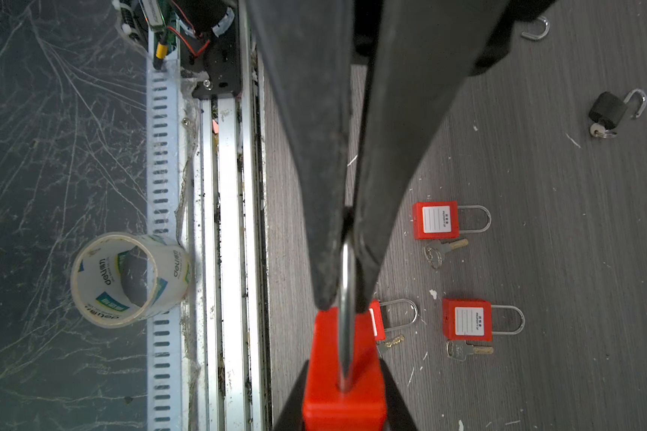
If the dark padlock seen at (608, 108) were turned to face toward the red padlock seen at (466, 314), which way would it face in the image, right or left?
left
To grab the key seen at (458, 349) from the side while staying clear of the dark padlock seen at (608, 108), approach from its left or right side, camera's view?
left
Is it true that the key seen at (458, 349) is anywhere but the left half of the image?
yes
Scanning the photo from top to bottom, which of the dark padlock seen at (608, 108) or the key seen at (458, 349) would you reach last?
the key
